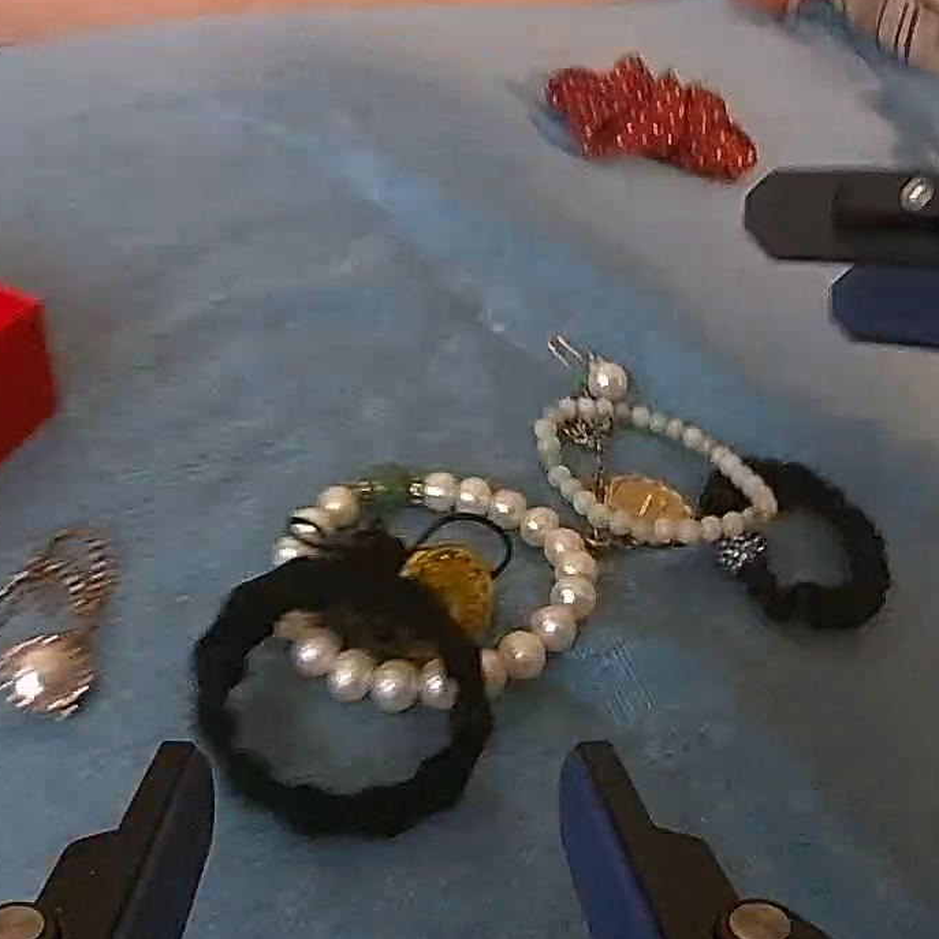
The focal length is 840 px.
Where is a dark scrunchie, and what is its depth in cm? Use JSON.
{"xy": [315, 584], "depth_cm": 16.8}
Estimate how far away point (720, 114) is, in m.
0.334
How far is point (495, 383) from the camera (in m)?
0.235
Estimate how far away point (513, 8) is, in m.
0.515
